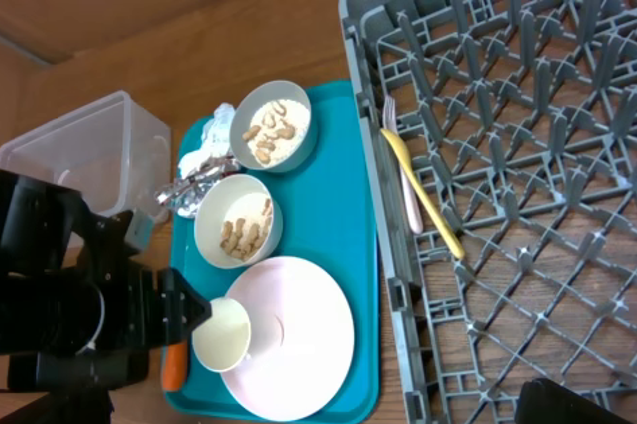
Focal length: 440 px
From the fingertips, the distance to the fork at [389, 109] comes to 44.3 centimetres.
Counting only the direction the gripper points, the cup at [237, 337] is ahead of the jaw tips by 30.0 centimetres.
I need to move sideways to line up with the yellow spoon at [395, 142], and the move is 8.2 centimetres to the right.
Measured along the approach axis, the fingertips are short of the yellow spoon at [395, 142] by 37.7 centimetres.
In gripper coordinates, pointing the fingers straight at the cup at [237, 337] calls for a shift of 8.0 centimetres to the left and 21.0 centimetres down.
